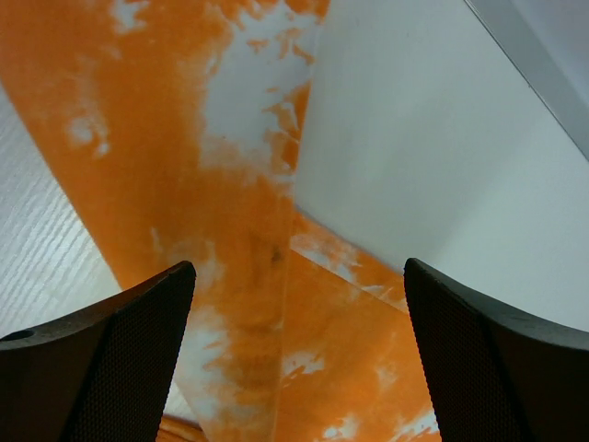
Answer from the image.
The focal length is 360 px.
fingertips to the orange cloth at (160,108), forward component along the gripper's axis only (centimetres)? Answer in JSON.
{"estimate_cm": 6.6}
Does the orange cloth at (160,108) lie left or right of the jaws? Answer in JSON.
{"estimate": "left"}
